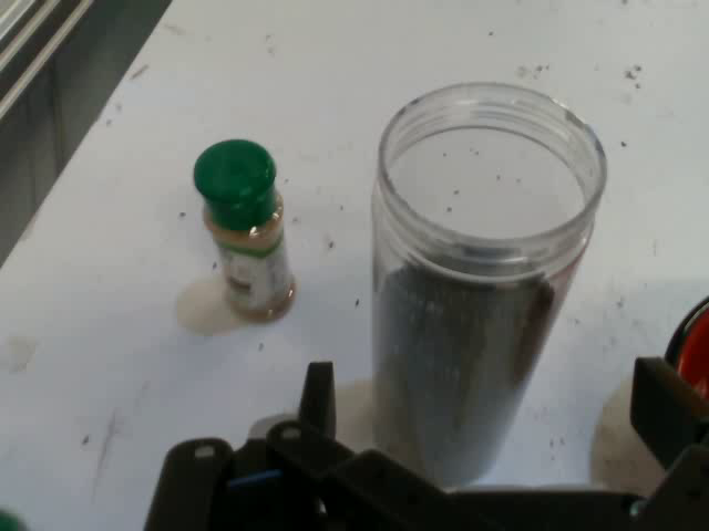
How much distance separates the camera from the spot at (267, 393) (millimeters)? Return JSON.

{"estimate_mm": 341}

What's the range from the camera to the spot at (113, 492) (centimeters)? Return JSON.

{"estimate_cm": 31.4}

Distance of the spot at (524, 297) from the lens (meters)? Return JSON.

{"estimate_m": 0.196}

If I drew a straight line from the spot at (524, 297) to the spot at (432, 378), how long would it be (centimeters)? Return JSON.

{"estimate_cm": 5.4}

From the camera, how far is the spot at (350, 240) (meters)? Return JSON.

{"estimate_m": 0.398}

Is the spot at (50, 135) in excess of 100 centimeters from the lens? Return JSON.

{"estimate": false}

